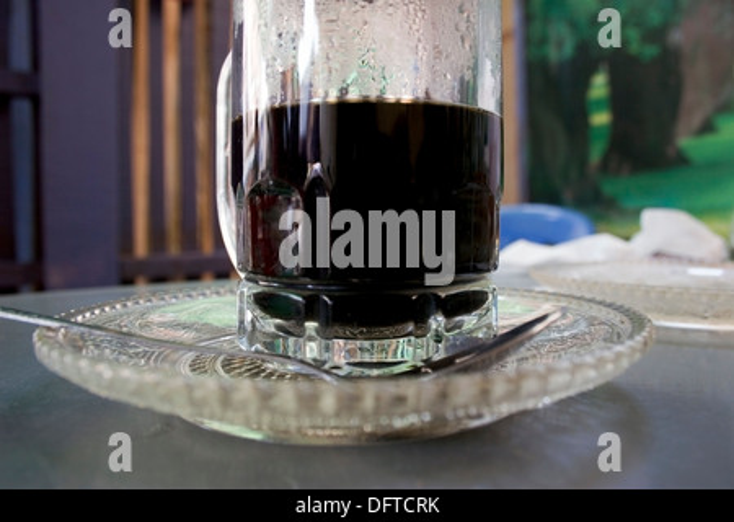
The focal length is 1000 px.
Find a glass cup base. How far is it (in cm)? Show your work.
Position in the image: (366, 323)
Endpoints: (238, 327), (496, 320)
Size in pixels = sqrt((496 - 238)**2 + (327 - 320)**2) = 258 px
Actual size ~ 6.9 cm
Depth = focal length * actual size / size in pixels = 1000 * 6.9 / 258 = 26.7 cm
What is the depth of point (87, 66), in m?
0.710
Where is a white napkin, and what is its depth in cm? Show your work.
Position in the image: (641, 245)
Endpoints: (499, 256), (723, 238)
Size in pixels = sqrt((723 - 499)**2 + (256 - 238)**2) = 225 px
Actual size ~ 12.0 cm
Depth = focal length * actual size / size in pixels = 1000 * 12.0 / 225 = 53.3 cm
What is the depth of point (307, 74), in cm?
27.0
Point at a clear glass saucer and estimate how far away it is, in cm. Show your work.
Position in the image: (328, 403)
Endpoints: (39, 359), (636, 359)
Size in pixels = 636 - 39 = 597 px
Actual size ~ 13.2 cm
Depth = focal length * actual size / size in pixels = 1000 * 13.2 / 597 = 22.1 cm
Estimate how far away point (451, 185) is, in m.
0.272
